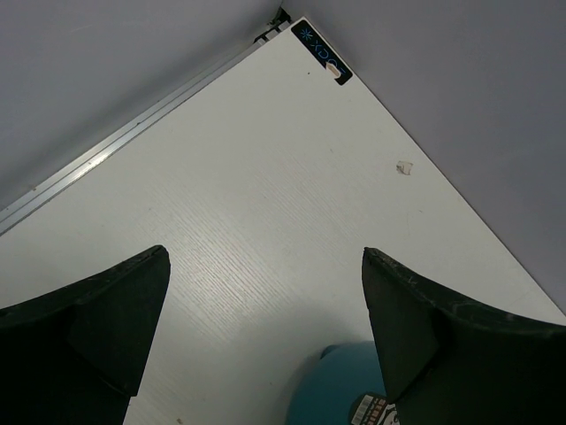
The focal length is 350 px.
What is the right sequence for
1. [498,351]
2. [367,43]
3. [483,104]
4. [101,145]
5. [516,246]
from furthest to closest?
1. [516,246]
2. [367,43]
3. [483,104]
4. [101,145]
5. [498,351]

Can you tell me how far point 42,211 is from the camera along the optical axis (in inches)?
13.55

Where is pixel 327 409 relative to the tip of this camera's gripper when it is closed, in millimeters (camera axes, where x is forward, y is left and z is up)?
(141, -49, -147)

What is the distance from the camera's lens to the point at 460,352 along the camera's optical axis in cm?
6.8

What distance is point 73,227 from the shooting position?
35.1 centimetres

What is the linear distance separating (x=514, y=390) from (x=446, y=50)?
1.522 feet

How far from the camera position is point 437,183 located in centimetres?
53.8

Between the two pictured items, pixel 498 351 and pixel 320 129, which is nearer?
pixel 498 351

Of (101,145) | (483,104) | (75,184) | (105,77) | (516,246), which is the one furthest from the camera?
(516,246)

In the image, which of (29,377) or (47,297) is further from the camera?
(47,297)

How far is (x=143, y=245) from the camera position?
371 millimetres

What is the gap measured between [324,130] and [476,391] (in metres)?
0.449

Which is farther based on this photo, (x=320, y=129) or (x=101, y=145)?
(x=320, y=129)

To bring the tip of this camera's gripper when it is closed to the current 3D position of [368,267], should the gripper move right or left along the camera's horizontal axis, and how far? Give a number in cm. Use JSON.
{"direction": "right", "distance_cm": 4.2}

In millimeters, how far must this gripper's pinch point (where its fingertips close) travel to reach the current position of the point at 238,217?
270

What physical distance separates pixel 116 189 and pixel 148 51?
148 millimetres

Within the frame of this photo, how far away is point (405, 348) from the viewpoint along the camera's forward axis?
97 millimetres

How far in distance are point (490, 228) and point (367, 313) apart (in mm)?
274

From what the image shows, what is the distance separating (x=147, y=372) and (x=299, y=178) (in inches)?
11.14

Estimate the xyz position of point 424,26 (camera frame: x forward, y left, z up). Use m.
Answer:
(0.419, -0.181, 0.231)

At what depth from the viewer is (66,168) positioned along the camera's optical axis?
38.1cm

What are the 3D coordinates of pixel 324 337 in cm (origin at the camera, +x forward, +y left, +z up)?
(42.1, -5.8, -14.8)

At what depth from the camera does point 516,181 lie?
1.562 ft

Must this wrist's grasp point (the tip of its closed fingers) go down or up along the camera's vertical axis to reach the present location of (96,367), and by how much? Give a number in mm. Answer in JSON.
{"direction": "down", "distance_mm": 23}

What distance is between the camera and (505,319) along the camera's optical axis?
0.073 meters

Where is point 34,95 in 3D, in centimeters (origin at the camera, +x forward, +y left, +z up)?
(28.2, 19.9, 9.9)

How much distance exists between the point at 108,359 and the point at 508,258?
62.7cm
